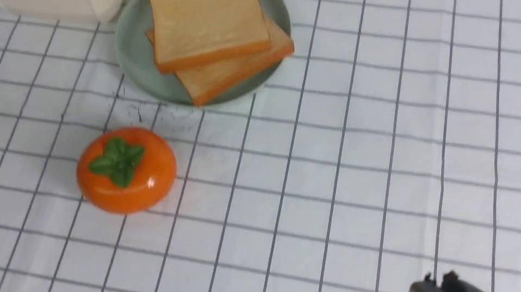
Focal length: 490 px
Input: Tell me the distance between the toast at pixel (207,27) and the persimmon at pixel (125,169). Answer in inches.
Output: Just about 6.7 in.
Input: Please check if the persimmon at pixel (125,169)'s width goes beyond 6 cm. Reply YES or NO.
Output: YES
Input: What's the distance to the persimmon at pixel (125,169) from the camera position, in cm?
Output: Around 42.8 cm.
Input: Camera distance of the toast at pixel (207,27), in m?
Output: Looks like 0.488 m.
